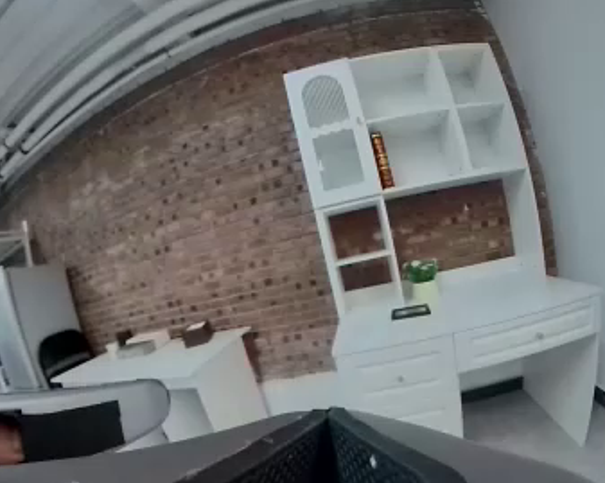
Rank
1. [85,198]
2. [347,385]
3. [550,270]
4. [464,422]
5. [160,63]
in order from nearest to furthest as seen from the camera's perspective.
[347,385] < [464,422] < [550,270] < [160,63] < [85,198]

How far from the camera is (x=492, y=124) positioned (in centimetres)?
113.1

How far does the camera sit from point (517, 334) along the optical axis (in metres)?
0.68

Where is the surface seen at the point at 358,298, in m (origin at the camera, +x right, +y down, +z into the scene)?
(0.286, 0.294, 1.349)

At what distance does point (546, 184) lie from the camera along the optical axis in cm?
118.7

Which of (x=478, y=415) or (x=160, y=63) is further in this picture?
(x=160, y=63)

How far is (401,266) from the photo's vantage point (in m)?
1.39

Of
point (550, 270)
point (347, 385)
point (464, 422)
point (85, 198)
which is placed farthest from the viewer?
point (85, 198)

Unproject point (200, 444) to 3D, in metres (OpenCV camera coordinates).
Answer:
(-0.031, 0.058, 0.064)

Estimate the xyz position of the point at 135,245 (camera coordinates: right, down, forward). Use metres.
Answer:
(-1.149, 0.000, 1.741)

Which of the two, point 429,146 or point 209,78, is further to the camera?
point 209,78

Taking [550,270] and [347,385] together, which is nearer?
[347,385]

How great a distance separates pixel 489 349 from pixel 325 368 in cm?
100.8

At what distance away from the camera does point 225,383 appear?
1192 mm

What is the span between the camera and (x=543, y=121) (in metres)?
1.10

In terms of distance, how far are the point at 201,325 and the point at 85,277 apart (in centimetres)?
129.7

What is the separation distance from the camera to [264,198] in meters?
1.54

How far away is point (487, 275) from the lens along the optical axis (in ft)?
3.97

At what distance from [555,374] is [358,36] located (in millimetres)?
2104

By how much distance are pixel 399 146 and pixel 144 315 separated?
1936 millimetres

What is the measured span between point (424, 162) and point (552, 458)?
154.3cm

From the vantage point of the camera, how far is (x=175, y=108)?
1.66 metres

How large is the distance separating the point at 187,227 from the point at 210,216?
0.18 metres
